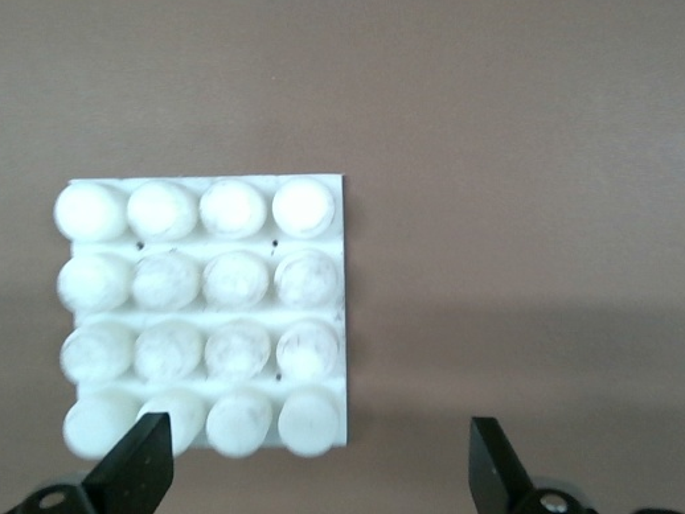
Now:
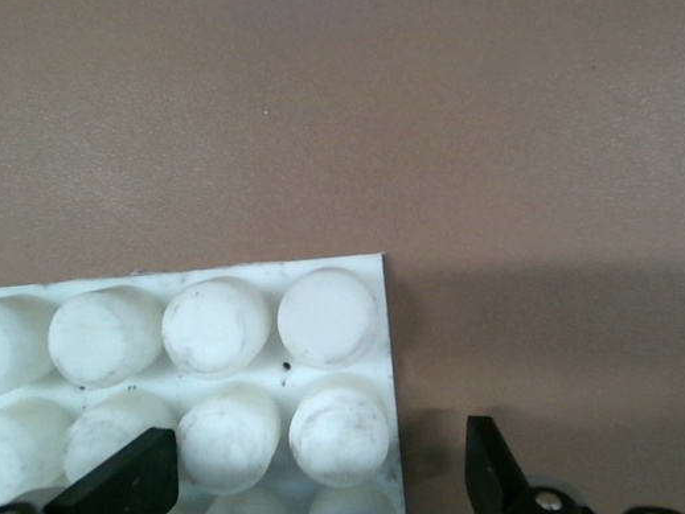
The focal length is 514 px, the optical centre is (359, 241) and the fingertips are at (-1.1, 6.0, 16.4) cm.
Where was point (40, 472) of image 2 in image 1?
[117, 292]
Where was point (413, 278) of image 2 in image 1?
[362, 193]
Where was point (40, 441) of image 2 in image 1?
[117, 273]
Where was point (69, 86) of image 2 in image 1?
[144, 50]
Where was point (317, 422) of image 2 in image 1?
[292, 268]
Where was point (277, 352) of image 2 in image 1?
[270, 232]
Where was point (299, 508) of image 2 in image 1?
[277, 334]
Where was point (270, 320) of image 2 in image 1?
[267, 208]
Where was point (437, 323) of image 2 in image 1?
[375, 224]
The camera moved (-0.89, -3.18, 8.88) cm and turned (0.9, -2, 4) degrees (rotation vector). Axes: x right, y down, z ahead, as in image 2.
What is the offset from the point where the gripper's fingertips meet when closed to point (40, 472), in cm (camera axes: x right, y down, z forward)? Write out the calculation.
Same point in image 1: (117, 292)
Lens distortion: small
Corrected for the turn = (117, 292) rotated by (-0.9, 2, -4) degrees = (142, 315)
Shift in y = 315 − 472 = -157 px
Pixels from centre = 315 − 241 = 74 px
Depth = (focal length × move down − pixels from centre × move ahead) ÷ shift = (514 × (-3.18) − 74 × 8.88) ÷ (-157) = (-1634.52 − 657.12) ÷ (-157) = -2291.64 ÷ (-157) = 14.6 cm
Right of the camera ≈ -9.2 cm
Down from the camera ≈ 6.7 cm
From the fingertips = (right, down, depth) − fingertips = (-9.2, 6.7, 14.6) − (-1.1, 6.0, 16.4) = (-8.1, 0.7, -1.8) cm
Between the fingers? no
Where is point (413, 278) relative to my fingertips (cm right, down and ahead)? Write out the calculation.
Same point in image 1: (362, 193)
Lens distortion: small
Corrected for the turn = (362, 193) rotated by (-0.9, 2, -4) degrees = (377, 200)
Shift in y = 200 − 278 = -78 px
Pixels from centre = 200 − 241 = -41 px
Depth = (focal length × move down − pixels from centre × move ahead) ÷ shift = (514 × (-3.18) − (-41) × 8.88) ÷ (-78) = (-1634.52 − (-364.08)) ÷ (-78) = -1270.44 ÷ (-78) = 16.3 cm
Right of the camera = (x − centre x) × depth ÷ focal length = (413 − 359) × 16.3 ÷ 514 = 1.7 cm
Down from the camera = (y − centre y) × depth ÷ focal length = (278 − 241) × 16.3 ÷ 514 = 1.2 cm
From the fingertips = (right, down, depth) − fingertips = (1.7, 1.2, 16.3) − (-1.1, 6.0, 16.4) = (2.8, -4.8, -0.1) cm
Between the fingers? no
